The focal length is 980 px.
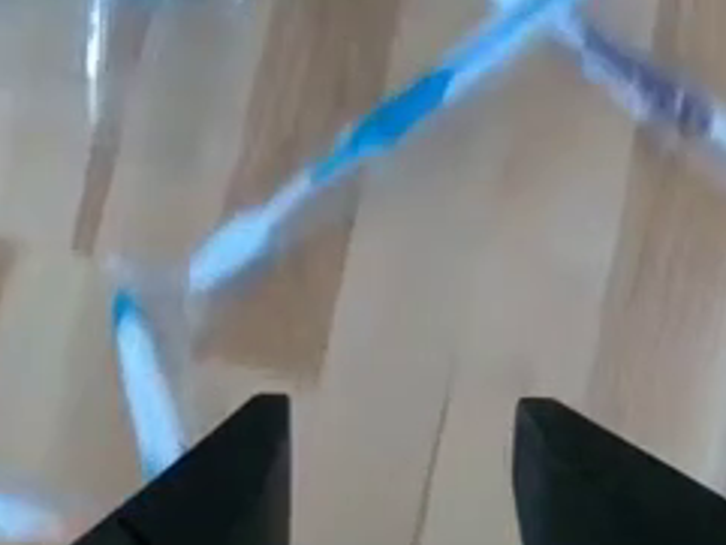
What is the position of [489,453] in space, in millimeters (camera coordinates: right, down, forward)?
(41, 59, 324)

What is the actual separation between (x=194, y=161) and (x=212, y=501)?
0.929ft

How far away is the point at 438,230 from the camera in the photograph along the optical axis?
0.34 m

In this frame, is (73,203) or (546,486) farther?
(73,203)

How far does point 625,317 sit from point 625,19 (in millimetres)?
104

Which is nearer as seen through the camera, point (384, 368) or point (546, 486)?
point (546, 486)

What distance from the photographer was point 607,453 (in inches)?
3.59

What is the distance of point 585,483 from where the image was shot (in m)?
0.08

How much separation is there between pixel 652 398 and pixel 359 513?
0.10 metres

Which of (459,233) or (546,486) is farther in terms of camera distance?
(459,233)

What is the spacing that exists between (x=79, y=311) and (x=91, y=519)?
0.07 meters

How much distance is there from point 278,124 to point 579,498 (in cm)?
27.8

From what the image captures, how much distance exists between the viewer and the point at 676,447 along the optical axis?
319mm

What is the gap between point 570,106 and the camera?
34.0cm

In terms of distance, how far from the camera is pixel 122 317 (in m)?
0.34

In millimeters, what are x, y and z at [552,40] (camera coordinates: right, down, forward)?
(66, -81, 344)

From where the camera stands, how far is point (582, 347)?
0.33 m

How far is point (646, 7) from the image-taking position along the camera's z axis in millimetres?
344

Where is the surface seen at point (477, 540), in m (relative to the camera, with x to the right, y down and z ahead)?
(0.037, 0.087, 0.320)

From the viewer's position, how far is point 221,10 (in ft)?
1.17

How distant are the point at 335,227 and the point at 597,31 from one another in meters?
0.11
